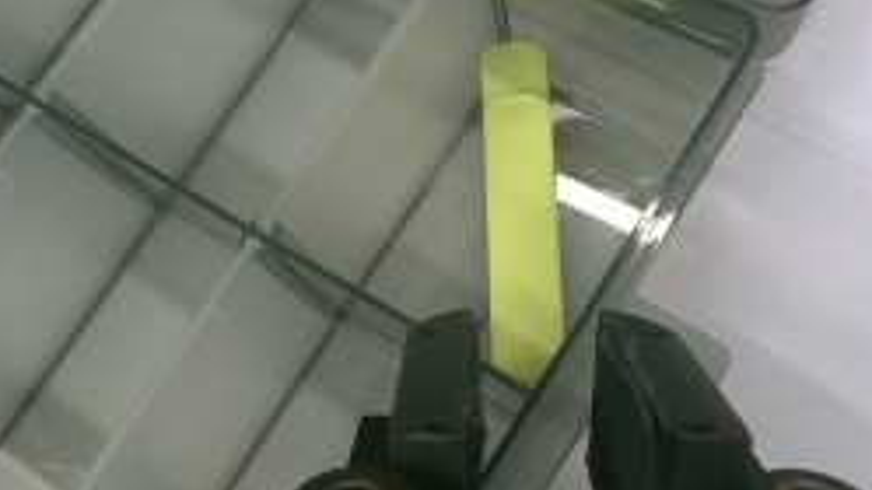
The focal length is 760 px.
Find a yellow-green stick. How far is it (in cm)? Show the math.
Position in the image: (520, 204)
Edge pixels: (488, 216), (558, 214)
Size in the image = sqrt((558 - 488)^2 + (216 - 214)^2) = 70 px
Actual size: about 1.3 cm
Depth = focal length * actual size / size in the image = 760 * 1.3 / 70 = 14.1 cm
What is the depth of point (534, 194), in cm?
14.0
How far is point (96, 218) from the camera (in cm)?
15.0
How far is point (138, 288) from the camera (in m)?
0.16
